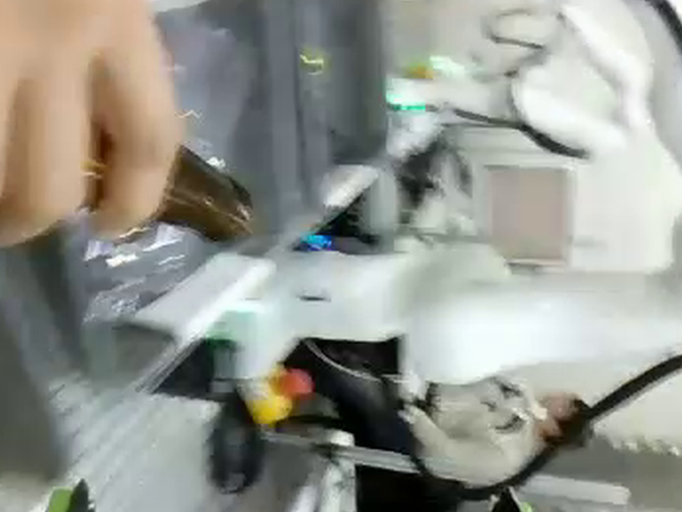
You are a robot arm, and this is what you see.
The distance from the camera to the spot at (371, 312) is 84.0 cm.
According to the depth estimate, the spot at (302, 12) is 57.0 cm from the camera.
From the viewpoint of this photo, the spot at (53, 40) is 15.3 cm away.
